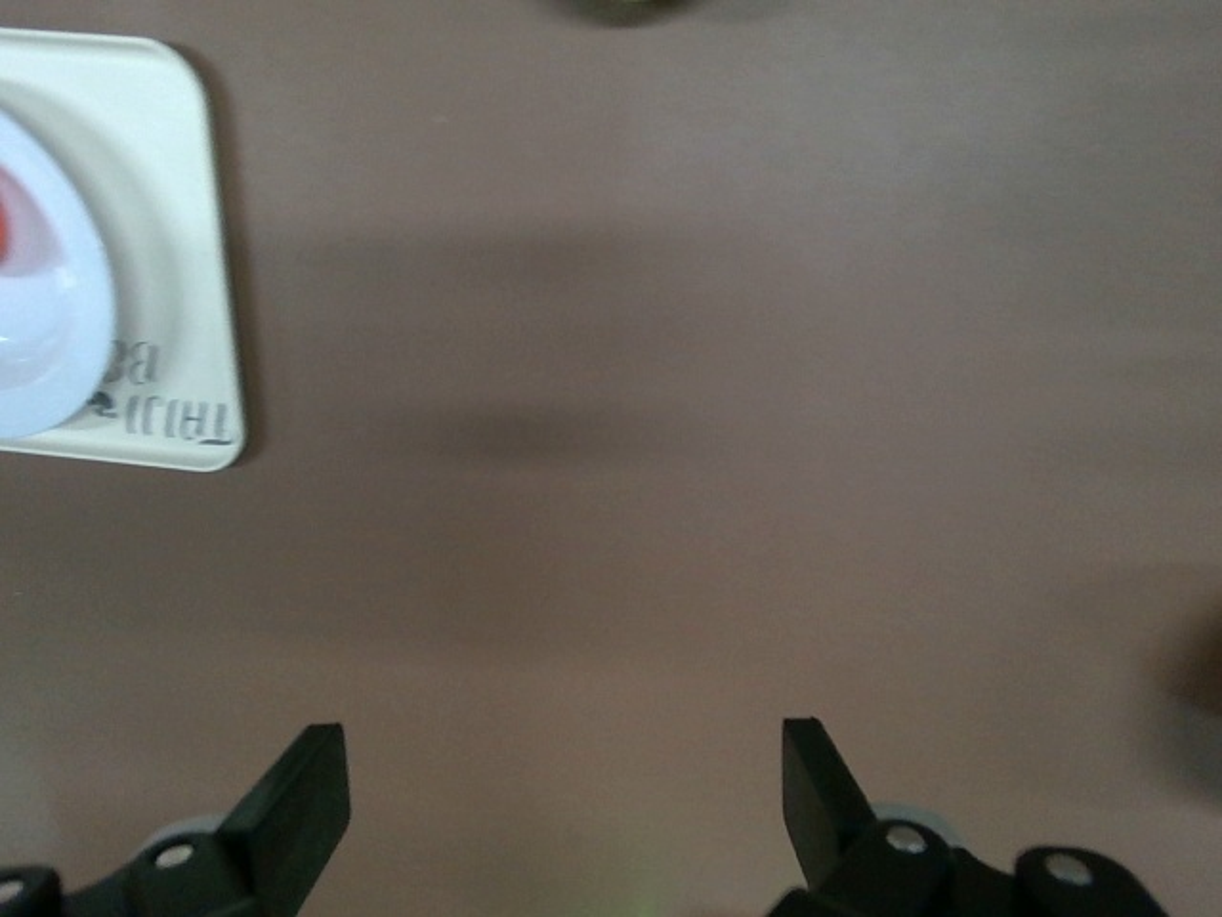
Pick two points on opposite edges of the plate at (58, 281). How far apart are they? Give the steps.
Real span ≈ 17.4 cm
Edge pixels: (58, 163), (58, 423)
Span in the image = 423 − 163 = 260 px
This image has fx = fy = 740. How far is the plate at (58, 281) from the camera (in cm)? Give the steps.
Depth = focal length × real span / span in the image = 740 × 17.4 / 260 = 49.5 cm
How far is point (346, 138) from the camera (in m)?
0.433
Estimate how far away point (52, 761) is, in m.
0.638
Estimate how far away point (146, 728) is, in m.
0.612
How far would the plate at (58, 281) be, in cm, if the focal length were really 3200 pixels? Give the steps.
Depth = focal length × real span / span in the image = 3200 × 17.4 / 260 = 214.2 cm
